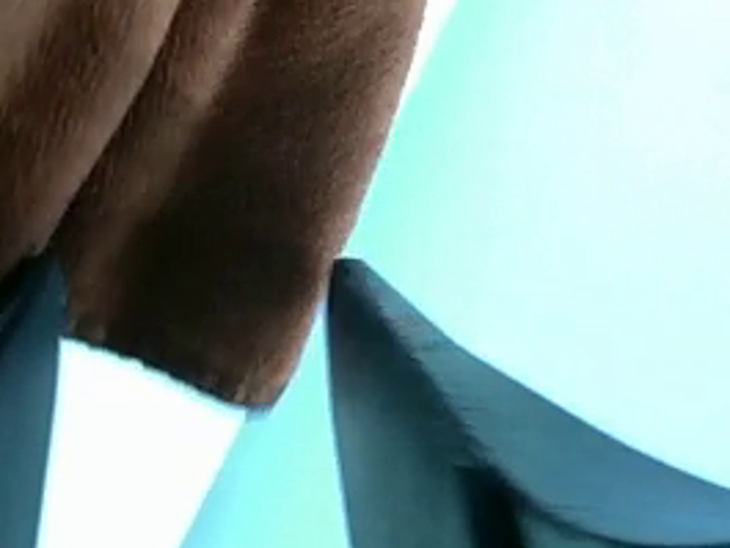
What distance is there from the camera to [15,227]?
133 millimetres

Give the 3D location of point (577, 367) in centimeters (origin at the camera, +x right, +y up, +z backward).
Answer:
(10.1, -4.4, -55.8)

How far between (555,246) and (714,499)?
494 millimetres

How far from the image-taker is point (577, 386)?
0.557 m

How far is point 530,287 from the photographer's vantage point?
0.560m

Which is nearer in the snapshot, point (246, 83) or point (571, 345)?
point (246, 83)

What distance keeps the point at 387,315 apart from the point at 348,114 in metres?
0.051

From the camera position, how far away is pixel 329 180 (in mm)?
165

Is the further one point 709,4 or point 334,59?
point 709,4

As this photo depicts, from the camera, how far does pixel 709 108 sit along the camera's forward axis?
21.93 inches

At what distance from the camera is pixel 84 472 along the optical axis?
28.2 cm

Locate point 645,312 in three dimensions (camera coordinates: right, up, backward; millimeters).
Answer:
(134, -17, -556)

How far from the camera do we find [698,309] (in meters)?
0.554

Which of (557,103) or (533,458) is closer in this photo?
(533,458)

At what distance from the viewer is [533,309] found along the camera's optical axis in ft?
1.837

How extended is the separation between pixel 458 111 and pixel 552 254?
8.5 cm

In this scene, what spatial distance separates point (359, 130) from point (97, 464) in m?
0.161

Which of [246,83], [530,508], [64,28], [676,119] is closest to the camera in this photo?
[530,508]

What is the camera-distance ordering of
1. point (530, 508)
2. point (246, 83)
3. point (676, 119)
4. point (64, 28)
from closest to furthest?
point (530, 508) < point (64, 28) < point (246, 83) < point (676, 119)

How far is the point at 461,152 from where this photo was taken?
1.848 ft

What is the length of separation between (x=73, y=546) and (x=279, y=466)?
25.9 centimetres

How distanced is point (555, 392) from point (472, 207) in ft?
0.323

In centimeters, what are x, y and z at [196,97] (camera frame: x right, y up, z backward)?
(-2.5, 2.6, -15.7)
